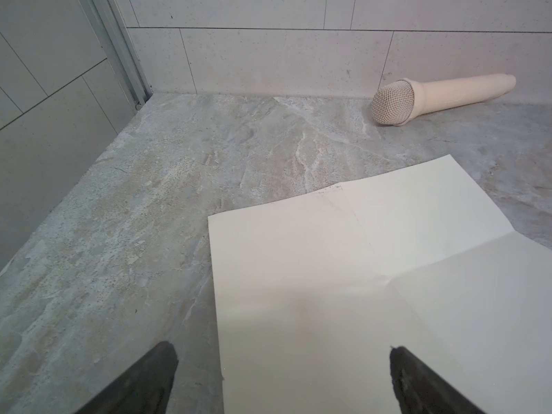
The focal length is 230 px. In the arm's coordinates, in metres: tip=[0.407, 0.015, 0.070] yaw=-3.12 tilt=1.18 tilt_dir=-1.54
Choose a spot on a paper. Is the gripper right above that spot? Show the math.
Paper: pixel (358, 268)
Going straight down, the gripper lands at: (283, 382)
Gap right in the image ≈ 0.062 m
Gap up in the image ≈ 0.071 m
Image right, in the arm's axes = (cos(yaw), sin(yaw)) = (cos(-3.12), sin(-3.12)) = (-1.000, -0.022)
Image up, in the arm's axes = (-sin(yaw), cos(yaw)) = (0.022, -1.000)
Move = gap right × image right + gap up × image up = 0.062 × (-1.000, -0.022) + 0.071 × (0.022, -1.000) = (-0.060, -0.072) m
Target = tip + move = (0.407, 0.015) + (-0.060, -0.072) = (0.347, -0.057) m
Distance to move = √((-0.060)² + (-0.072)²) = 0.094 m
Lined up (within 0.02 m)? 0.094 ≥ 0.02, so no
